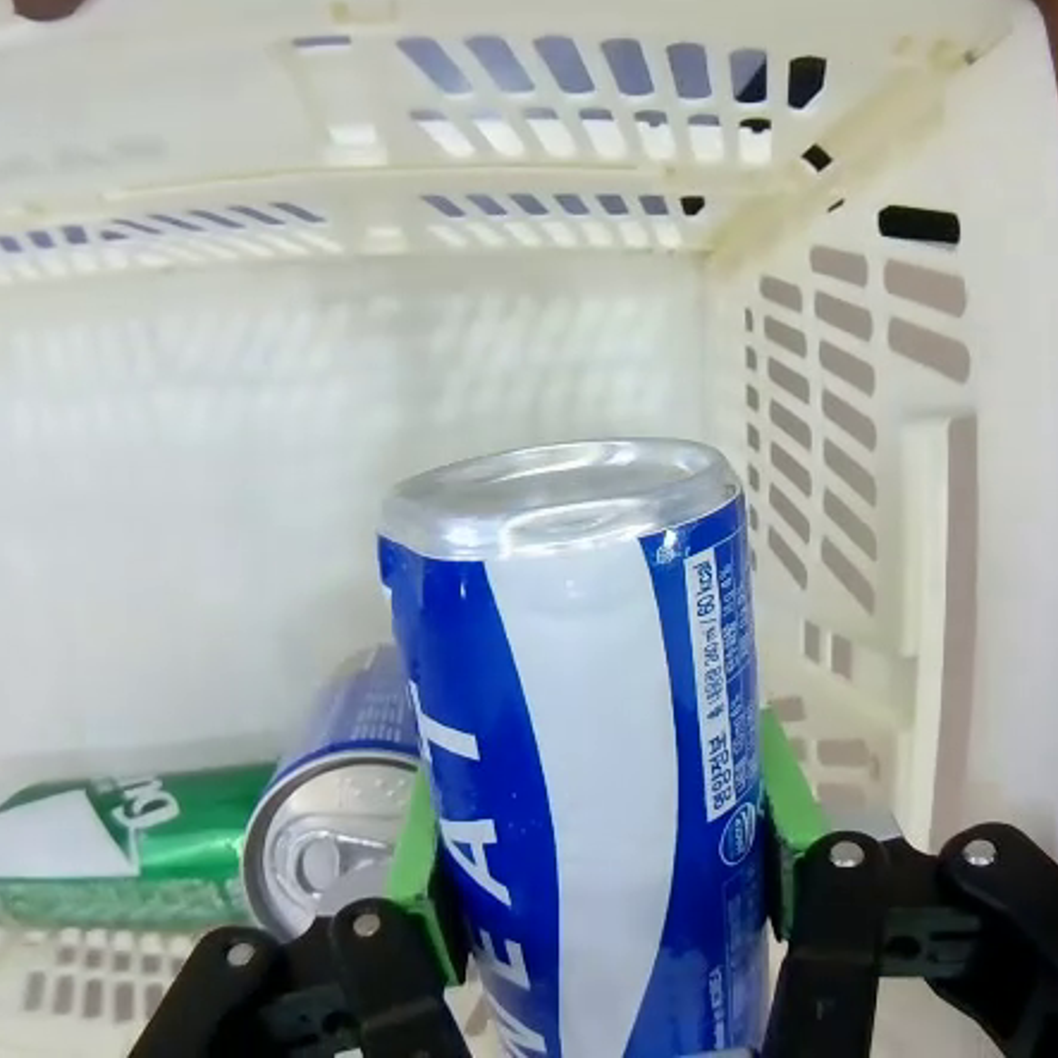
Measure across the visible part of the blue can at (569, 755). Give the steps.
Real size ≈ 4.4 cm
Edges: (426, 768), (757, 738)
Size in the image = √((757 − 426)² + (768 − 738)²) = 332 px
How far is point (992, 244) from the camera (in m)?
0.116
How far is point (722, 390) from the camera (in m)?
0.275
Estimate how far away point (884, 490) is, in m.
0.163
